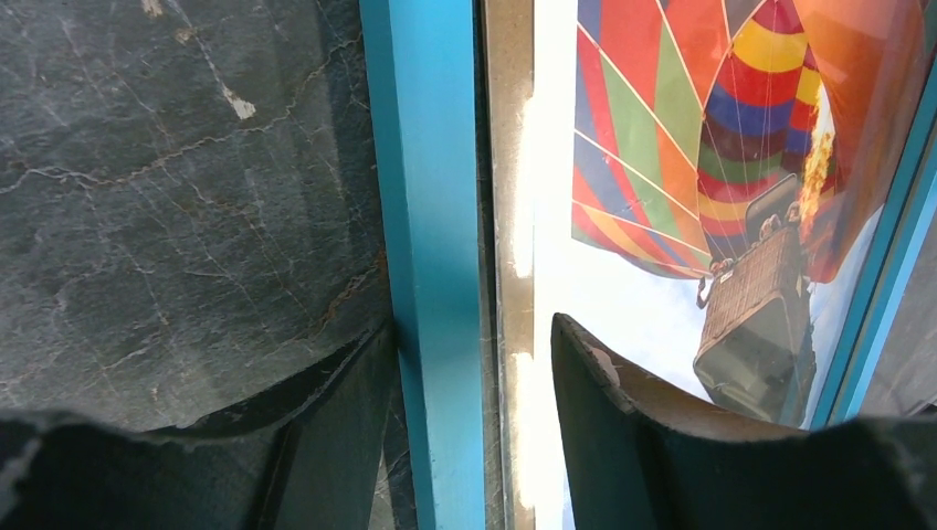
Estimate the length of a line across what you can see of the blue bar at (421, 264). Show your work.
True span ≈ 2.5 cm
Opposite edges: (388, 265), (477, 263)
Span in the image = sqrt((477 - 388)^2 + (265 - 263)^2) = 89 px
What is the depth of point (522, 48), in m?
0.135
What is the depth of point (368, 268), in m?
0.142
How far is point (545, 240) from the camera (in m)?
0.163
